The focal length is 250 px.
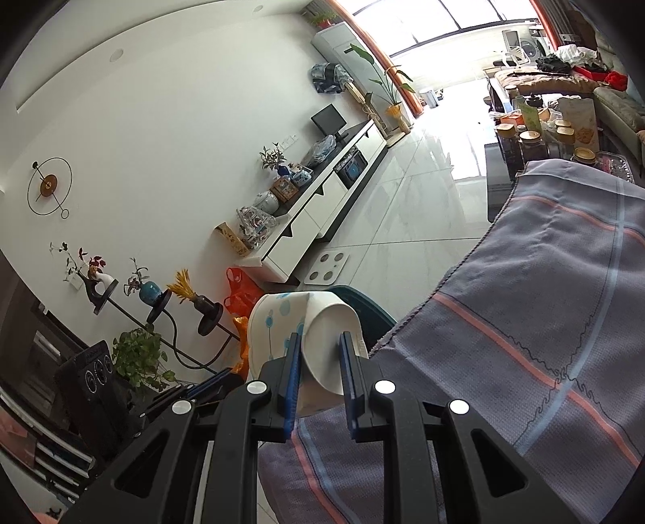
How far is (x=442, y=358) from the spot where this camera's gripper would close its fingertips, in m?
0.083

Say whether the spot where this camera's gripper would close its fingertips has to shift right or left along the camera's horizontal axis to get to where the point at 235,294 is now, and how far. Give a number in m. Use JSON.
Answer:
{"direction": "left", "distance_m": 0.523}

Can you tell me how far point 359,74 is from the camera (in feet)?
7.000

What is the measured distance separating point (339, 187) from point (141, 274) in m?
1.543

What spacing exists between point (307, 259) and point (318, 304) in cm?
174.2

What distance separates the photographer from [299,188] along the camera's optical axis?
1773mm

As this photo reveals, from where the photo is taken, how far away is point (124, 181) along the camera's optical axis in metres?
1.175

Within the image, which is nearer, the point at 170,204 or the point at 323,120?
the point at 170,204

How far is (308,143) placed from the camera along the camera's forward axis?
2109mm

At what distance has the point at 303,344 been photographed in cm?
10.3

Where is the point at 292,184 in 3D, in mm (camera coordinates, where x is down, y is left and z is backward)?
(-710, 202, -1781)

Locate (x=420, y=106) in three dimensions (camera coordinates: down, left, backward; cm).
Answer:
(-232.0, -137.7, -255.8)

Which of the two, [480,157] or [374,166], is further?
[374,166]

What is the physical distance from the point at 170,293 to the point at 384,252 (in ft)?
4.083

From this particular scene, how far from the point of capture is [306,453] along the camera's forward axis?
148mm

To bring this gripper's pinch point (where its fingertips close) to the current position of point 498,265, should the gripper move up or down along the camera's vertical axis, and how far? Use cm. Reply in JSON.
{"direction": "up", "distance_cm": 4.6}

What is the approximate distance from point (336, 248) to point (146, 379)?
1.496 metres

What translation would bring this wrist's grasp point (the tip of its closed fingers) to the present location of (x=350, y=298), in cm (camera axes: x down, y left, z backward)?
(-0.8, -4.3, -21.4)

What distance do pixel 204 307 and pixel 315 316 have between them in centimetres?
145.3

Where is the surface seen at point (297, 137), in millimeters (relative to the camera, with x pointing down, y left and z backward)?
(-1300, 198, -2028)

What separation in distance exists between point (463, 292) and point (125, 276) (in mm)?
1714

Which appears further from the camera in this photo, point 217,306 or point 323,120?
point 323,120

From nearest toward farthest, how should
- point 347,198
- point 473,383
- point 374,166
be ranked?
point 473,383, point 347,198, point 374,166

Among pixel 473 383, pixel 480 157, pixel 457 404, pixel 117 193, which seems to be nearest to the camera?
pixel 457 404

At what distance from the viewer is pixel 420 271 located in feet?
3.669

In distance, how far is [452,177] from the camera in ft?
4.714

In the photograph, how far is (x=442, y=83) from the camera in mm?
2677
